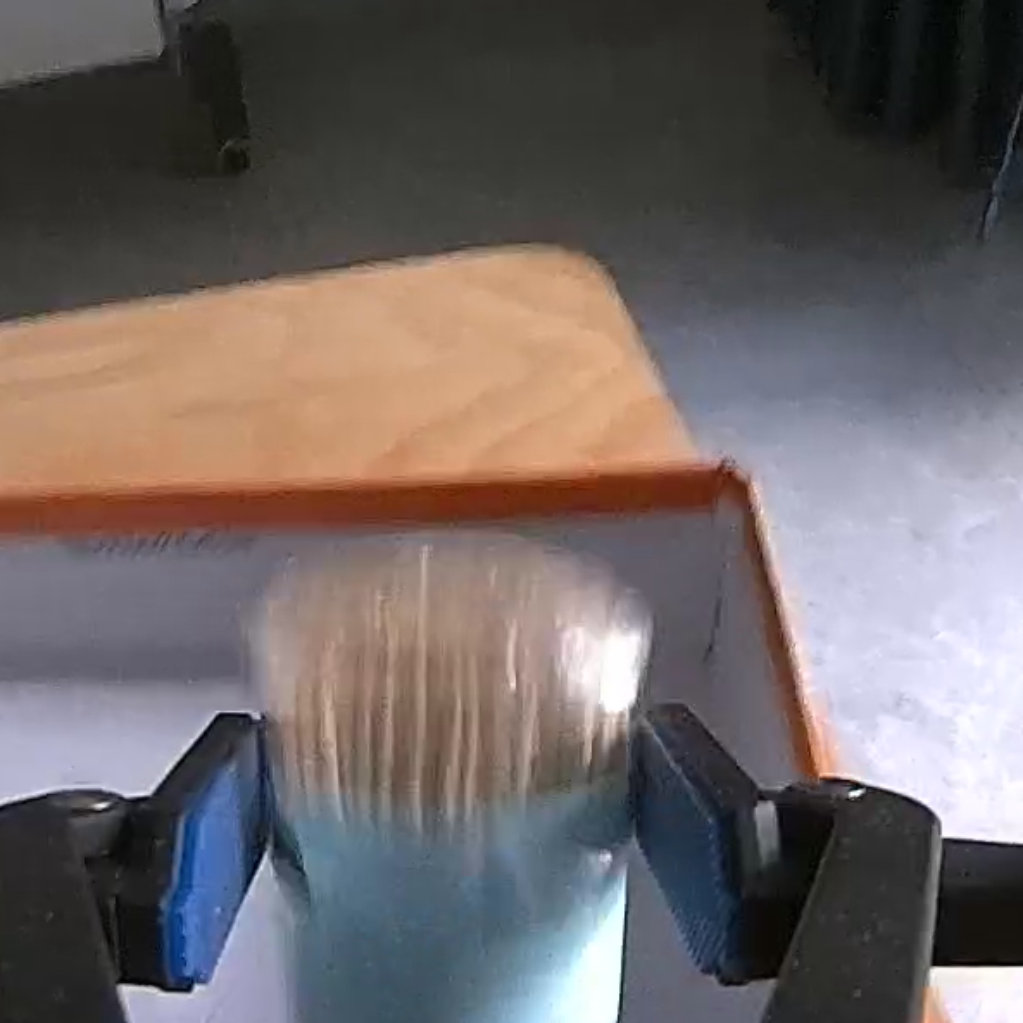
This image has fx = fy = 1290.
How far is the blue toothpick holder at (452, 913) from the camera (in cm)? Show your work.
Physical span ≈ 3.0 cm
Edge pixels: (280, 814), (627, 814)
Span in pixels = 627 - 280 = 347 px
Distance = focal length * physical span / span in pixels = 1290 * 3.0 / 347 = 11.2 cm
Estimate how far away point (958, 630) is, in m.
0.753
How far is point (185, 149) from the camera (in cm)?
130.9
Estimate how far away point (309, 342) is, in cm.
36.9
